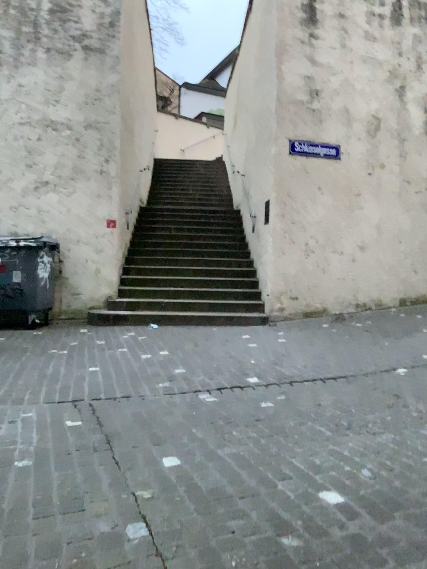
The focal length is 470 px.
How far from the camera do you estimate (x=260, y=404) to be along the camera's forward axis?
369 cm

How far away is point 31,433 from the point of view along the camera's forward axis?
2924 mm

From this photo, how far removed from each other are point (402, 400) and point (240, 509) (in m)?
2.23

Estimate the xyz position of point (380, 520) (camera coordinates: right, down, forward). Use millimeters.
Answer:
(690, 996, 1950)

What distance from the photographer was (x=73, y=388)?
400cm

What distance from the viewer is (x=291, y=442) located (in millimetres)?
2832

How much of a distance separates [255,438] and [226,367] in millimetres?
2053

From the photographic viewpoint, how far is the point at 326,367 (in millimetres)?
4957

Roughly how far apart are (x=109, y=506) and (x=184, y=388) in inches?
83.9

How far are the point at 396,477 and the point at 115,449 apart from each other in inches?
58.6

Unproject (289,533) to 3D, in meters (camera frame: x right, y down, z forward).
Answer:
(0.30, 0.99, 1.83)

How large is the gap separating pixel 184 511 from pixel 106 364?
3.08 m

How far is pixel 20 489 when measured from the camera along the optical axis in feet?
7.06

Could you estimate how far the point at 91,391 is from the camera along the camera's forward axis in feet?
12.9

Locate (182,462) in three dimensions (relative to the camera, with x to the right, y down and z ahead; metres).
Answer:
(-0.16, 0.97, 2.49)

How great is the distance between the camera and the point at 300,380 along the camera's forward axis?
14.7 ft

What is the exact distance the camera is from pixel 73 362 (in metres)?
4.93
